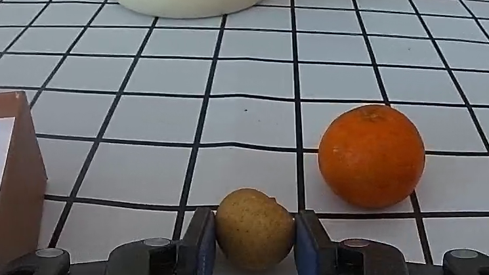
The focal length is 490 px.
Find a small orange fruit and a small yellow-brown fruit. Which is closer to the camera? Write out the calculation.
Small orange fruit: at (371, 152), depth ≈ 17.4 cm
Small yellow-brown fruit: at (254, 226), depth ≈ 13.8 cm
Compare the depths: 13.8 < 17.4
Answer: small yellow-brown fruit
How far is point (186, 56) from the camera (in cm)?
28.9
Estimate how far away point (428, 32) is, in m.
0.326
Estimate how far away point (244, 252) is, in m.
0.138
